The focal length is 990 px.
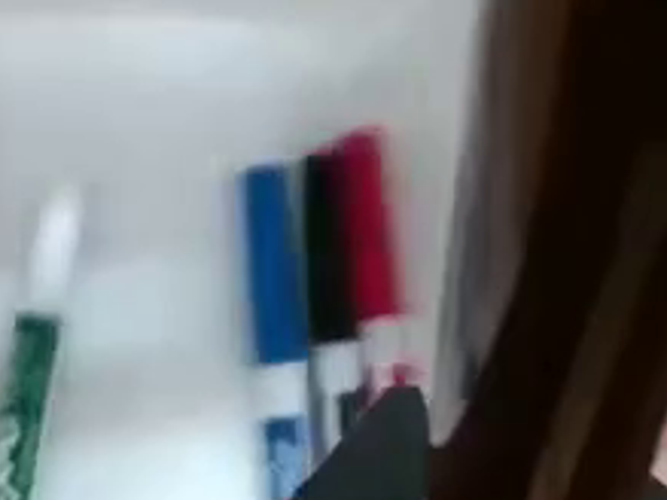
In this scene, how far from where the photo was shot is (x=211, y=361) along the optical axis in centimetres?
23.9

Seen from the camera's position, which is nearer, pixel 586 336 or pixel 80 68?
pixel 586 336

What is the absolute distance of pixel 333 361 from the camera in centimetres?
24.4

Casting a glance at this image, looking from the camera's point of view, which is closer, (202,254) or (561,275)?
(561,275)

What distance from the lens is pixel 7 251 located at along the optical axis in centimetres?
22.7

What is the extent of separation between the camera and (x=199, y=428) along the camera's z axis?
0.773 feet

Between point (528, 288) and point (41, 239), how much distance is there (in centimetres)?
19.7

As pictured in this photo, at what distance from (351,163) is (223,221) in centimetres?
3.6

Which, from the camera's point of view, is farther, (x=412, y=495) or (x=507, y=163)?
(x=412, y=495)

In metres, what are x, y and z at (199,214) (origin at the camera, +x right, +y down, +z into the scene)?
(-0.032, -0.008, 0.244)

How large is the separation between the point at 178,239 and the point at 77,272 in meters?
0.025

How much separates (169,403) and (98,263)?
3.7 centimetres

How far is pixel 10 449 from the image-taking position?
21.5 cm

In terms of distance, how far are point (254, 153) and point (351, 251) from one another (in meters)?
0.035

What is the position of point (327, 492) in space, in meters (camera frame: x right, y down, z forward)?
(0.000, 0.019, 0.079)

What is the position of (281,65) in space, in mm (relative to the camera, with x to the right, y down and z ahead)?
(-13, -47, 256)

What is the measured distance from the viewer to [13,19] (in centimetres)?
22.7

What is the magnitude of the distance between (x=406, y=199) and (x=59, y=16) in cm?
9.6

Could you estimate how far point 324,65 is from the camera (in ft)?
0.848

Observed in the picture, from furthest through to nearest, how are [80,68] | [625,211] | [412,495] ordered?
[80,68] → [412,495] → [625,211]

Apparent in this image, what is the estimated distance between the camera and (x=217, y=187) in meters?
0.246

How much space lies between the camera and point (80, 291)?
0.231m

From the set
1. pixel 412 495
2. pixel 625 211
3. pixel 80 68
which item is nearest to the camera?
pixel 625 211
